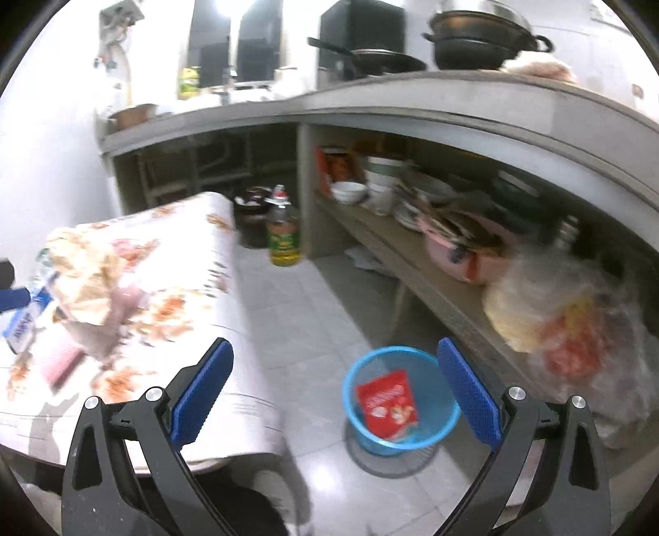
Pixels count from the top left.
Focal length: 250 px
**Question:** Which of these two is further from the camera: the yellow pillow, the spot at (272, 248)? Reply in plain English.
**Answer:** There isn't a yellow pillow in this view.

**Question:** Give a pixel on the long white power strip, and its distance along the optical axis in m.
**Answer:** I don't see any long white power strip in this image.

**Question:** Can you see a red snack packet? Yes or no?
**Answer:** Yes.

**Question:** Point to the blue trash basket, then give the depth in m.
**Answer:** (446, 415), 0.454 m

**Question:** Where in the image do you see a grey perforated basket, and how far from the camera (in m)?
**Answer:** There isn't a grey perforated basket in this view.

